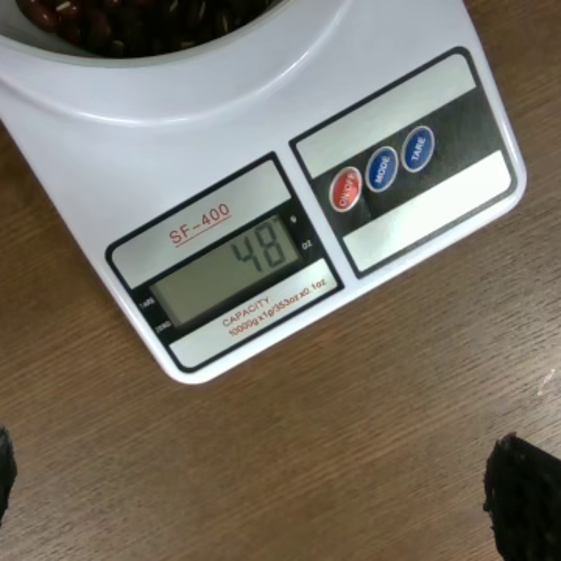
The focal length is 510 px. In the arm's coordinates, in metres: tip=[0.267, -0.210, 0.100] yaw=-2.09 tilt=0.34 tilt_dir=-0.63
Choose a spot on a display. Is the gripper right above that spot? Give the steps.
Display: pixel (256, 251)
Going straight down, the gripper lands at: (247, 343)
Gap right in the image ≈ 0.003 m
Gap up in the image ≈ 0.034 m
Image right, in the arm's axes = (cos(yaw), sin(yaw)) = (cos(-2.09), sin(-2.09)) = (-0.496, -0.868)
Image up, in the arm's axes = (-sin(yaw), cos(yaw)) = (0.868, -0.496)
Move = gap right * image right + gap up * image up = 0.003 * (-0.496, -0.868) + 0.034 * (0.868, -0.496) = (0.028, -0.019) m
Target = tip + move = (0.267, -0.210) + (0.028, -0.019) = (0.295, -0.229) m
Distance to move = sqrt(0.028^2 + (-0.019)^2) = 0.034 m
Lined up (within 0.02 m)? 0.034 >= 0.02, so no
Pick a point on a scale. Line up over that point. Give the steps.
Scale: pixel (270, 162)
Going straight down, the gripper lands at: (247, 343)
Gap right in the image ≈ 0.007 m
Gap up in the image ≈ 0.064 m
Image right, in the arm's axes = (cos(yaw), sin(yaw)) = (cos(-2.09), sin(-2.09)) = (-0.496, -0.868)
Image up, in the arm's axes = (-sin(yaw), cos(yaw)) = (0.868, -0.496)
Move = gap right * image right + gap up * image up = 0.007 * (-0.496, -0.868) + 0.064 * (0.868, -0.496) = (0.052, -0.038) m
Target = tip + move = (0.267, -0.210) + (0.052, -0.038) = (0.319, -0.248) m
Distance to move = sqrt(0.052^2 + (-0.038)^2) = 0.064 m
Lined up before moving (within 0.02 m)? 0.064 >= 0.02, so no
